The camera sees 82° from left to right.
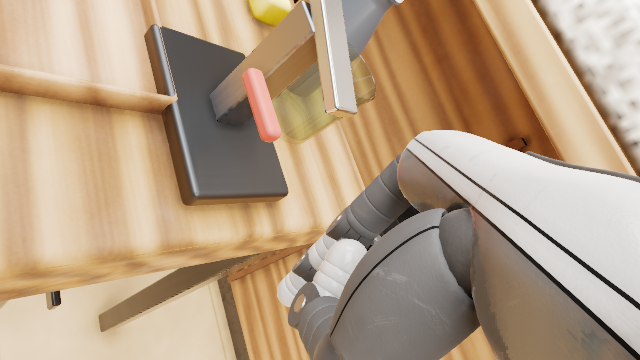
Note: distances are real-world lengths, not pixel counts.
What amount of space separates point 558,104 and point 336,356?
42.0cm

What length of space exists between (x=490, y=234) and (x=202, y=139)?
0.255 meters

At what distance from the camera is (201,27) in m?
0.382

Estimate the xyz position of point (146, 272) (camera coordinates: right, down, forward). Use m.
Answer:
(-0.139, 0.074, 0.299)

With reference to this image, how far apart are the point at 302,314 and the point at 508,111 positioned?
62.9 centimetres

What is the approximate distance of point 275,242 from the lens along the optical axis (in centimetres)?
36.8

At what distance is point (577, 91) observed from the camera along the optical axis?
1.290ft

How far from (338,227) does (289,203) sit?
21.8 cm

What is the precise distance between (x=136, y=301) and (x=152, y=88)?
628 mm

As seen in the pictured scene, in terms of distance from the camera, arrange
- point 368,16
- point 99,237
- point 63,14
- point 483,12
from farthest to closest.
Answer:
1. point 483,12
2. point 368,16
3. point 63,14
4. point 99,237

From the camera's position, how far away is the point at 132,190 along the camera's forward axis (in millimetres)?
255

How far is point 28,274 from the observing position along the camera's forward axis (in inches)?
7.97

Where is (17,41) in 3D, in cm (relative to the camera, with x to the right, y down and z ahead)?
(-19.2, -8.8, 23.6)

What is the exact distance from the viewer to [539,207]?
0.219 feet

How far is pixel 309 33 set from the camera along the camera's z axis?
243mm

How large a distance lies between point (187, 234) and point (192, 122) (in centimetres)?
8.7

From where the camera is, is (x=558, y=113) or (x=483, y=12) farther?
(x=483, y=12)

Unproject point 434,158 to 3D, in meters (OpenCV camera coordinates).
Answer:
(0.034, -0.006, 0.109)

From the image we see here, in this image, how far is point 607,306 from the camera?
0.050 metres

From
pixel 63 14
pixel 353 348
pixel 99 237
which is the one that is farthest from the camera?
pixel 63 14

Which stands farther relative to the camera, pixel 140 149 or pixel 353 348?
pixel 140 149

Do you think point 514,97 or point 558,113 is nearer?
point 558,113

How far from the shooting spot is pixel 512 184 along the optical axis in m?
0.076
